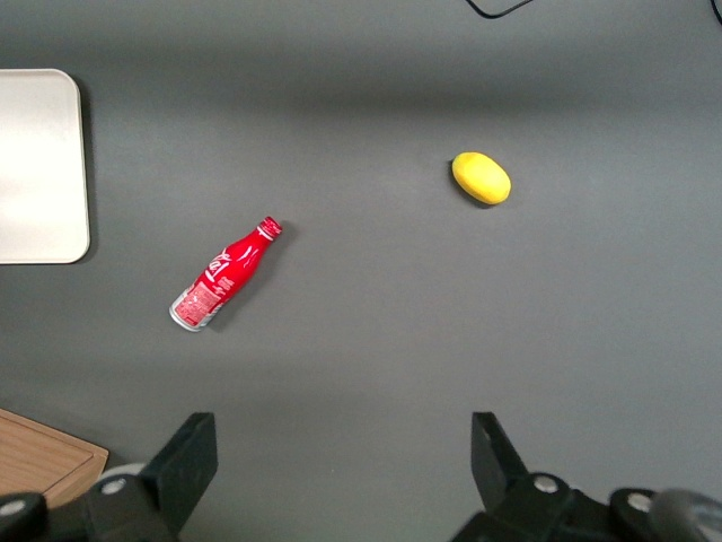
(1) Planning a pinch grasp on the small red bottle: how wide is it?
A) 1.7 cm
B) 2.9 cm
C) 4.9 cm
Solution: C)
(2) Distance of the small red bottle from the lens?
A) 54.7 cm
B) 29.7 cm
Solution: A)
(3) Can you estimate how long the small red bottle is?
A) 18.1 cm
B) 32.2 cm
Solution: A)
